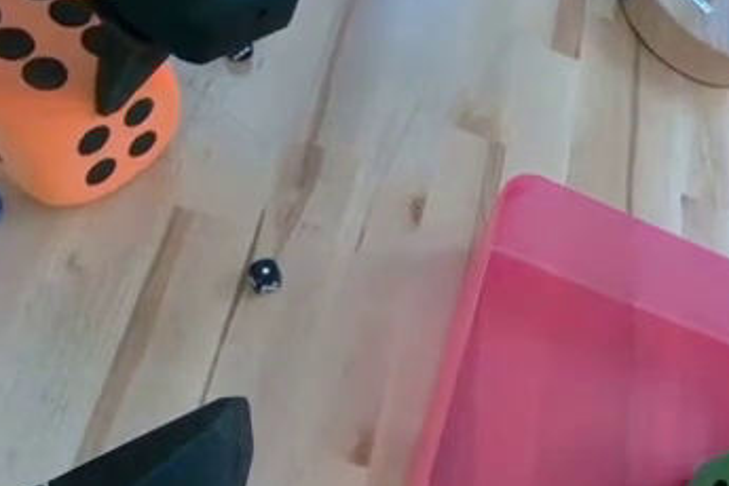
### Which side should I shove the pink tray seen at (622, 337) from, right or left, so it slides out of the frame across the closer side edge?
Left.

### Which way should the camera turn, left or right, for the orange die seen at (7, 26) to still be visible after whatever is at the centre of the current view has left the frame?
Left.

